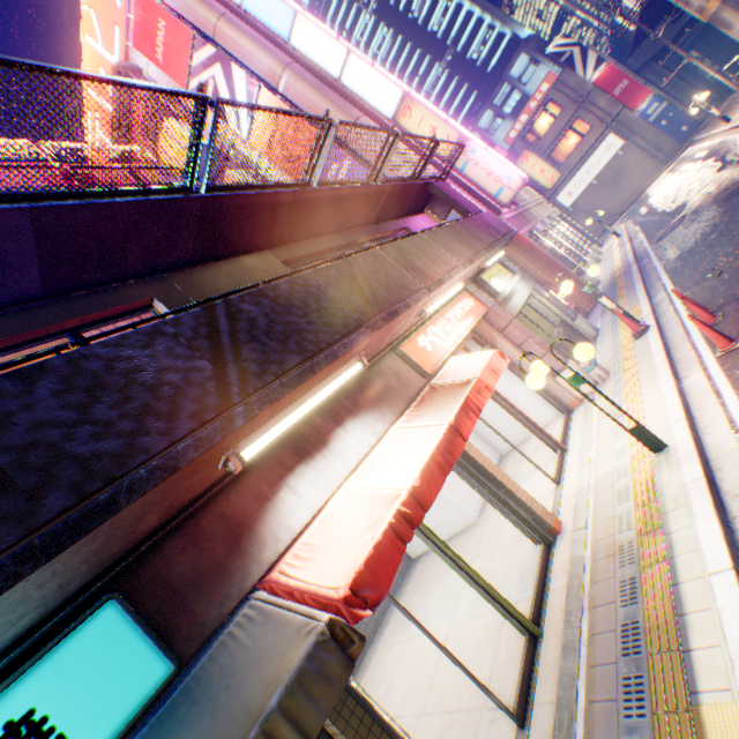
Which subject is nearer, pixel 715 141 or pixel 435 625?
pixel 435 625

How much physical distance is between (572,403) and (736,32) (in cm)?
2655

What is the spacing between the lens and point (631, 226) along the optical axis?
23.7 meters

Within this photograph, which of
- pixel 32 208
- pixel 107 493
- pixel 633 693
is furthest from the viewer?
pixel 32 208

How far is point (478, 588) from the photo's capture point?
4.94 m

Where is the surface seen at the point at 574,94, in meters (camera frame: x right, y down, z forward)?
(17.46, -23.47, 31.48)

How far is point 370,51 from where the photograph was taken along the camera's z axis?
207 feet

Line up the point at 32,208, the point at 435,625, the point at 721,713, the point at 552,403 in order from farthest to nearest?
the point at 552,403, the point at 435,625, the point at 32,208, the point at 721,713

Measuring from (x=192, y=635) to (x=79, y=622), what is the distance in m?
0.77

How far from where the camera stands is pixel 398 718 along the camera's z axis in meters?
6.04

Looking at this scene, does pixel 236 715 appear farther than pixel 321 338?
No

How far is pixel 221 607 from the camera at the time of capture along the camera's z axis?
3.05 m

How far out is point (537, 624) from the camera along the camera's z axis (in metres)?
4.96

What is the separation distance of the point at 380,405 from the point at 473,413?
1.34m

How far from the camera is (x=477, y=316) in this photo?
896 cm

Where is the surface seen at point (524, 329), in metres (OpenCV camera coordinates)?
(4.04, -1.04, 9.61)

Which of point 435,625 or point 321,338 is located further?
point 435,625

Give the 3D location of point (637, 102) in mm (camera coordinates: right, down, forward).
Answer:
(22467, -22370, 30922)

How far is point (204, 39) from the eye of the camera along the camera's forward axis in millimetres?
18703

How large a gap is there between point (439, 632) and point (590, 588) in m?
3.44

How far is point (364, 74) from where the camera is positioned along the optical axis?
1756 centimetres

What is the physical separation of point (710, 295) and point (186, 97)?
34.6ft

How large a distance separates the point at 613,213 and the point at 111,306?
41.0m
